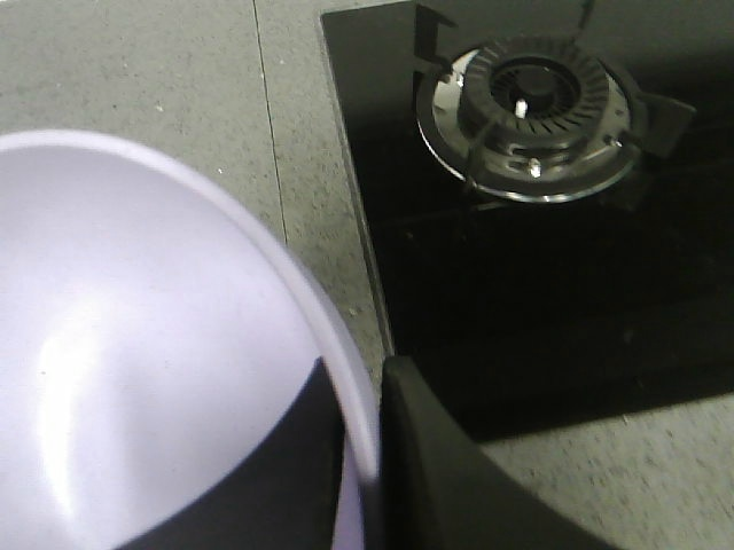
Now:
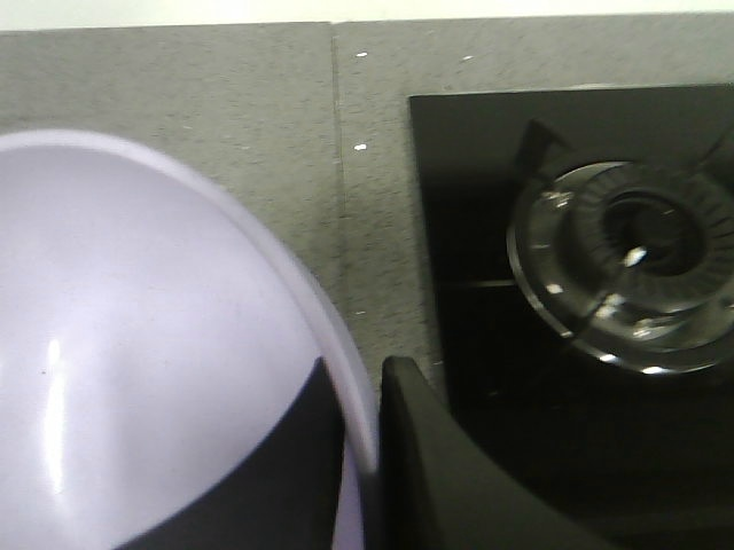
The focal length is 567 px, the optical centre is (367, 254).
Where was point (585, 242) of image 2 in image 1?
[477, 102]
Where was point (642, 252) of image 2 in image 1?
[525, 103]
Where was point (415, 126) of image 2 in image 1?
[329, 38]
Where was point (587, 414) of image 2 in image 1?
[490, 239]
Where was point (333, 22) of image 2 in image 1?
out of view
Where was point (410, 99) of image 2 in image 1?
[322, 17]
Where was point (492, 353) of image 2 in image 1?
[406, 204]
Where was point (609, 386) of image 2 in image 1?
[508, 216]
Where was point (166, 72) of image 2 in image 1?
[103, 25]
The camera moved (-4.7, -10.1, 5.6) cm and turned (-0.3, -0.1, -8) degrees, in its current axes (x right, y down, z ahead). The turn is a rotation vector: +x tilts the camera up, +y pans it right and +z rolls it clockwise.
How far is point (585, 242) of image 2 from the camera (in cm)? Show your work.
Match in image 1: (477, 102)
Lens distortion: small
Corrected for the turn = (477, 102) rotated by (0.3, 0.1, 8) degrees = (499, 116)
Parallax in y = 116 - 242 = -126 px
Pixels from centre = 116 - 254 = -138 px
Depth = (focal length * move down - pixels from centre * move ahead) / parallax = (567 * (-10.1) - (-138) * 5.6) / (-126) = (-5726.7 - (-772.8)) / (-126) = -4953.9 / (-126) = 39.3 cm
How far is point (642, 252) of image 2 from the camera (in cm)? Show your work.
Match in image 1: (525, 103)
Lens distortion: small
Corrected for the turn = (525, 103) rotated by (0.3, 0.1, 8) degrees = (546, 123)
Parallax in y = 123 - 252 = -129 px
Pixels from centre = 123 - 254 = -131 px
Depth = (focal length * move down - pixels from centre * move ahead) / parallax = (567 * (-10.1) - (-131) * 5.6) / (-129) = (-5726.7 - (-733.6)) / (-129) = -4993.1 / (-129) = 38.7 cm
